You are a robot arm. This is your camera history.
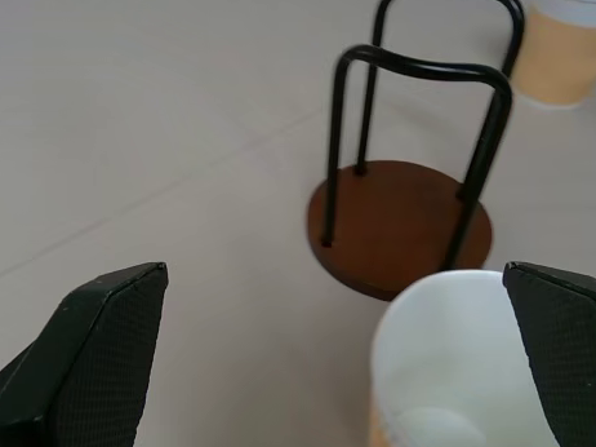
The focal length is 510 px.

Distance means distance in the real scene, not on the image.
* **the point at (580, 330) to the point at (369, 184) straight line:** 24.3 centimeters
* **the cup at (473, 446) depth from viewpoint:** 20.8 centimeters
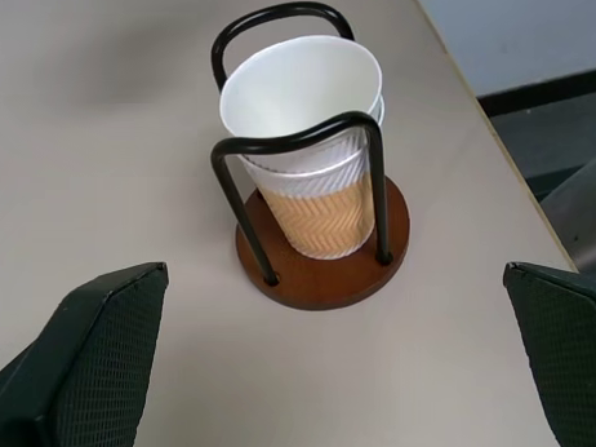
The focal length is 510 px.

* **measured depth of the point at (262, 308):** 28.7 centimeters
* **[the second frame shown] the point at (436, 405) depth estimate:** 24.5 centimeters
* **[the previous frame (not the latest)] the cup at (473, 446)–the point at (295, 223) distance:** 15.4 centimeters
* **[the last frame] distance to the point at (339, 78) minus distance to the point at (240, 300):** -4.8 centimeters
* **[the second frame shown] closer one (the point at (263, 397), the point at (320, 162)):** The point at (320, 162)
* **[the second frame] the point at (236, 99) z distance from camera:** 23.8 centimeters
